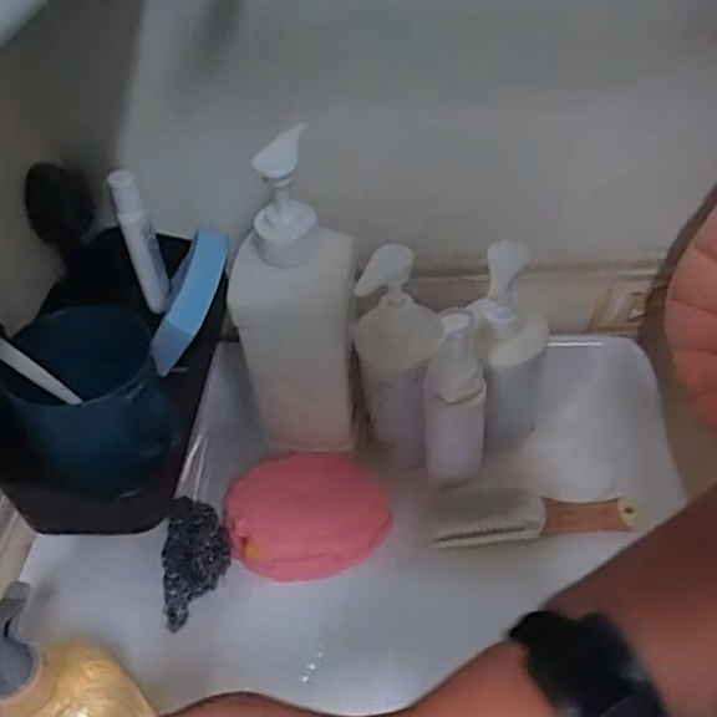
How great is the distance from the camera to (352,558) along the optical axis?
21.38 inches

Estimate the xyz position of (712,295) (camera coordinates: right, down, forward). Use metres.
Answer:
(0.271, -0.048, 0.552)

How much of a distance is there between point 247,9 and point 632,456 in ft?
1.431

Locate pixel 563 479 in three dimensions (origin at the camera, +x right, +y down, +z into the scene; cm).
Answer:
(16.3, 9.6, 57.4)

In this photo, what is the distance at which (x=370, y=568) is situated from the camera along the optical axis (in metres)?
0.545

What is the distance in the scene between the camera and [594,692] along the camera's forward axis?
0.841 feet

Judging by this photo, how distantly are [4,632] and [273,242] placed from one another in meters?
0.258

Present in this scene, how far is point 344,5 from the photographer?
383mm

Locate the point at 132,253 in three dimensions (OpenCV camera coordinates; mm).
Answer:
(-178, -83, 569)

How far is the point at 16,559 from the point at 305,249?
0.958 ft

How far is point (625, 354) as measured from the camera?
63.1 centimetres

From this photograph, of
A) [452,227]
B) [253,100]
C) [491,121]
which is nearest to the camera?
[491,121]

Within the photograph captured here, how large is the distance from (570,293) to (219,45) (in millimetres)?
346

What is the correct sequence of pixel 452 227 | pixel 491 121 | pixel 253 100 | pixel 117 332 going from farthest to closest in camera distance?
1. pixel 452 227
2. pixel 253 100
3. pixel 117 332
4. pixel 491 121

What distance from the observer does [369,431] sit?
0.588 metres

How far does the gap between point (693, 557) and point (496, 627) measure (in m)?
0.277

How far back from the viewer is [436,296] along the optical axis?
644 millimetres

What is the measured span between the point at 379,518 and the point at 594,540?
160 millimetres

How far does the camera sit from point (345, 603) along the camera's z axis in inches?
21.39

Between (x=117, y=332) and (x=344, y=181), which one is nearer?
(x=117, y=332)

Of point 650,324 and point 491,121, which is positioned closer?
point 491,121

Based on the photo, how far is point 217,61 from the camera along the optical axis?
1.770 ft
